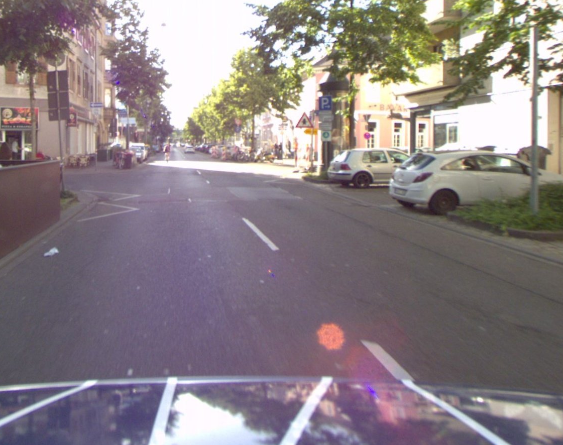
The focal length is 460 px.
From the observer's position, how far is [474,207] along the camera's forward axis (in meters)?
11.4

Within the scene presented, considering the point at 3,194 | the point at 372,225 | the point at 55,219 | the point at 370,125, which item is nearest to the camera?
the point at 3,194

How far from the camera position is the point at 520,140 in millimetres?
18710

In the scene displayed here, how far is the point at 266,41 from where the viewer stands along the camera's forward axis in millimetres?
19092

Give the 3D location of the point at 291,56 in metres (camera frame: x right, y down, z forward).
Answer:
(0.38, -7.42, 20.24)

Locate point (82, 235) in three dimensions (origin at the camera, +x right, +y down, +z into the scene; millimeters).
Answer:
(-3836, 288, 8320)

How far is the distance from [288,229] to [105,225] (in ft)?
12.6

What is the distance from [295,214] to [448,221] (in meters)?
3.28

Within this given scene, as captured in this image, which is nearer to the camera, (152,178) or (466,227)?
(466,227)

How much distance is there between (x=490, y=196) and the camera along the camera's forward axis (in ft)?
37.7

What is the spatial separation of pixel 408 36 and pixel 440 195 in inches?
423

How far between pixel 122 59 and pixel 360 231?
1018 inches

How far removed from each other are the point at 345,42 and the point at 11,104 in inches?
739

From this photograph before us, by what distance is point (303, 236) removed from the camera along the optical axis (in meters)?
8.96

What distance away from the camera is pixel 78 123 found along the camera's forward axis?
1022 inches

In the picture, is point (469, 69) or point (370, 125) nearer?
point (469, 69)

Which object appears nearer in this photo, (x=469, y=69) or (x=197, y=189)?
(x=469, y=69)

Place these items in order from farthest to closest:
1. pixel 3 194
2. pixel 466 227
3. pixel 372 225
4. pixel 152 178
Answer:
pixel 152 178 → pixel 372 225 → pixel 466 227 → pixel 3 194

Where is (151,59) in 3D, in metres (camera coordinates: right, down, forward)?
(-9.05, -11.41, 29.86)

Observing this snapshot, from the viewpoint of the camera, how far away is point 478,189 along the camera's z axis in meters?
11.4

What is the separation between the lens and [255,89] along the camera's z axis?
39.8m

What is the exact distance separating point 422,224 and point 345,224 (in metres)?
1.76

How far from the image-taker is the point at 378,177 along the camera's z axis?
16962mm
